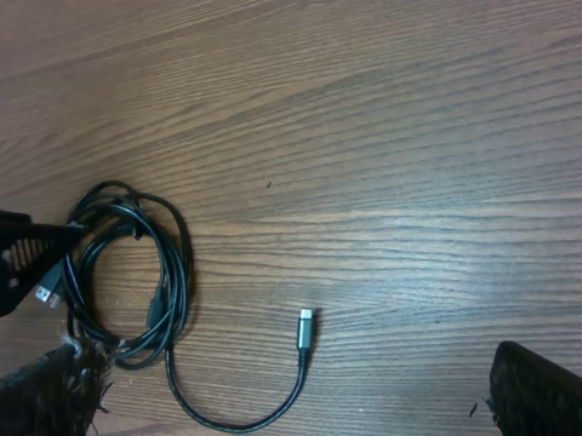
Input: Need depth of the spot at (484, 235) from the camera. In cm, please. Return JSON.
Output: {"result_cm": 26.6}
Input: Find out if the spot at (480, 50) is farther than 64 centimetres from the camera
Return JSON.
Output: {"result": false}
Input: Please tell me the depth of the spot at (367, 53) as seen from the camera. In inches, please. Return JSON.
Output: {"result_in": 13.0}
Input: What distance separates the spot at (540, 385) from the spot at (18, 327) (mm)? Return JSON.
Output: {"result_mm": 456}
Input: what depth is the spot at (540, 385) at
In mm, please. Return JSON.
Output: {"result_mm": 76}
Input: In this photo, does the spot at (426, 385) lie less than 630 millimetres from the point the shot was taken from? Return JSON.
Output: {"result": true}
